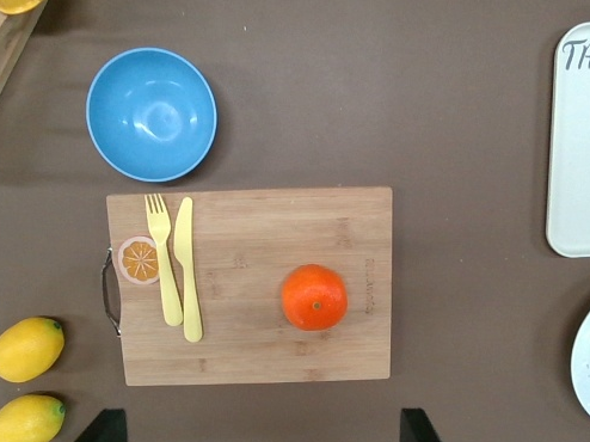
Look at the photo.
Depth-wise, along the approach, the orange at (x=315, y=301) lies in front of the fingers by 32.9 centimeters.
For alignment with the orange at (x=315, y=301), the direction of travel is right.
